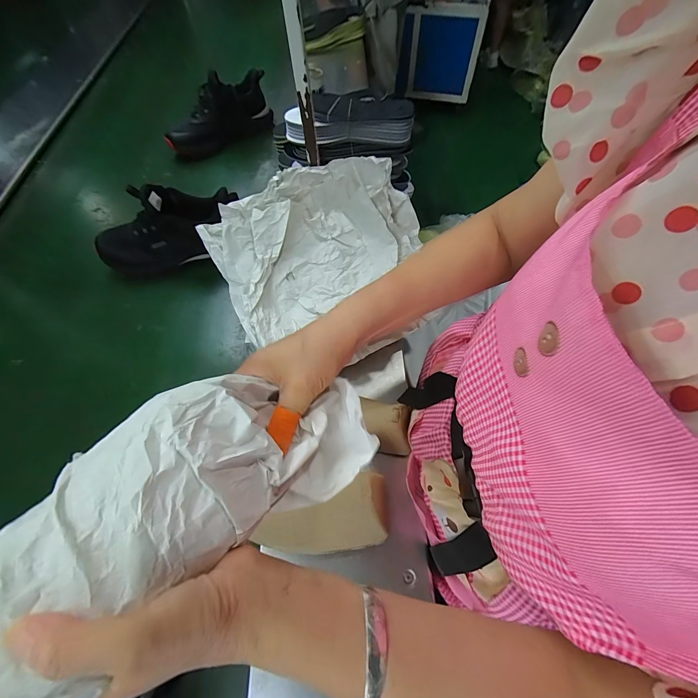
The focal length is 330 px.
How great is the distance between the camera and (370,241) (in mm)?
621

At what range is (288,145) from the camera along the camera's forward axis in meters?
0.650

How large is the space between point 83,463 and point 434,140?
7.543 ft

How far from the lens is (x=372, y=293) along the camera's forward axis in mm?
279

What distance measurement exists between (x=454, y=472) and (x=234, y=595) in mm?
213

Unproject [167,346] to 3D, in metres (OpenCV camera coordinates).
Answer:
(-0.374, -0.005, 0.672)

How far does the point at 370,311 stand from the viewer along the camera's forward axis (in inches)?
10.87

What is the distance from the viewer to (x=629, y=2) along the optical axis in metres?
0.156

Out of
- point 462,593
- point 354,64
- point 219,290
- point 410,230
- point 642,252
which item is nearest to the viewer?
point 642,252

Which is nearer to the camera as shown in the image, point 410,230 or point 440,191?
point 410,230

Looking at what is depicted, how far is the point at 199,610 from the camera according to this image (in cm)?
16.9

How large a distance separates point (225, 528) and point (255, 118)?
107.4cm

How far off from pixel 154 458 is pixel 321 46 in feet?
4.796

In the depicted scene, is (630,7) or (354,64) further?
(354,64)

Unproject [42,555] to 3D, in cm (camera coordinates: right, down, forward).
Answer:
(-16.3, 11.0, 17.4)

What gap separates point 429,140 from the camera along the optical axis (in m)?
1.949

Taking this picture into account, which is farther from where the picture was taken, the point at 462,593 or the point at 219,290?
the point at 219,290

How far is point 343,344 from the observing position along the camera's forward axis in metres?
0.268

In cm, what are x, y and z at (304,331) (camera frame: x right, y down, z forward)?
(-3.6, -1.4, 26.4)

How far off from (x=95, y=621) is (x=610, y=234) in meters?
0.313

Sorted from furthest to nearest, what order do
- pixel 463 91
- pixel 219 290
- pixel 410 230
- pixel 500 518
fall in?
pixel 463 91, pixel 219 290, pixel 410 230, pixel 500 518

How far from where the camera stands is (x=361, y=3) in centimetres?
136.0

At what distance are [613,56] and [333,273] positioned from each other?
1.495 ft
